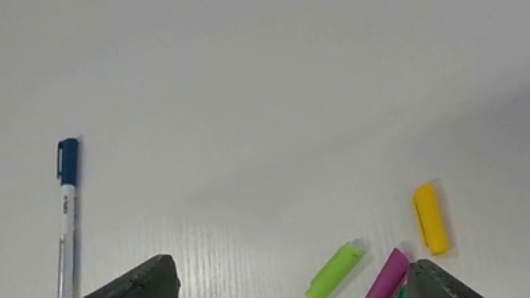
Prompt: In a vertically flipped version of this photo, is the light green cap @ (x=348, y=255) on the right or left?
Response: Right.

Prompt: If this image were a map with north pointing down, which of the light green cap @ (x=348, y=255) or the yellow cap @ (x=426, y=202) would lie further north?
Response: The light green cap.

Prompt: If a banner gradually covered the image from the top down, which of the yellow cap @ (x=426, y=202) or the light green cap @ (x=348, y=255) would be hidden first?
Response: The yellow cap.

